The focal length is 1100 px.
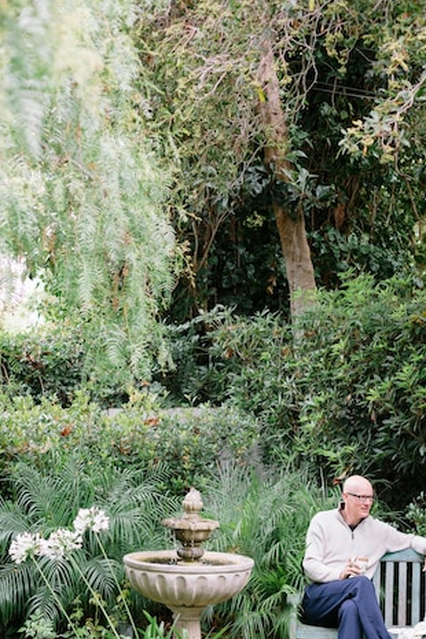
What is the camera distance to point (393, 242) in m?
10.8

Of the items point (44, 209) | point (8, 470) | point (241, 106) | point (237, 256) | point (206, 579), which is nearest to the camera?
point (44, 209)

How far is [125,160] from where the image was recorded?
4622 mm

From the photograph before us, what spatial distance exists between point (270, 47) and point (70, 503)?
3.36m

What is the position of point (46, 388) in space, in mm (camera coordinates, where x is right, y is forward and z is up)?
(-1762, 11609, -725)

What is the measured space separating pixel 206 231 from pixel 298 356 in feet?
7.76

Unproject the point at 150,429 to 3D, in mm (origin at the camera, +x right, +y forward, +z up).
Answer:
(-419, 7356, -736)

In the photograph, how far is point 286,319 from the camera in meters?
10.6

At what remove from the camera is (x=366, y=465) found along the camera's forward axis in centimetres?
730

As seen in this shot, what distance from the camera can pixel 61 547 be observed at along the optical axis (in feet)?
17.9

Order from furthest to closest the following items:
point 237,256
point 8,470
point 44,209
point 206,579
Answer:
point 237,256 > point 8,470 > point 206,579 > point 44,209

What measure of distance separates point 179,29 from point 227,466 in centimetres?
320

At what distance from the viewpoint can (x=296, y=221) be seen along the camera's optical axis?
9.65 meters

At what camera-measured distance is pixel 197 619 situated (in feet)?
18.6

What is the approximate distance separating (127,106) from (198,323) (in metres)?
5.61

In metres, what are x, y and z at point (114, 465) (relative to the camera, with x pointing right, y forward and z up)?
(-0.64, 7.13, -0.95)

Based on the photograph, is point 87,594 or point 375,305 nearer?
point 87,594

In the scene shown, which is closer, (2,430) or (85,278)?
(85,278)

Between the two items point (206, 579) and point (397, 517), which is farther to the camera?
point (397, 517)

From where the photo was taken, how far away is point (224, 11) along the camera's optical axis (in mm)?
7342

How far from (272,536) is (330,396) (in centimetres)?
130

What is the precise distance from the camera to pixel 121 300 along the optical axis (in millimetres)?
5114

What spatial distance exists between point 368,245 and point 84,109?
654 cm
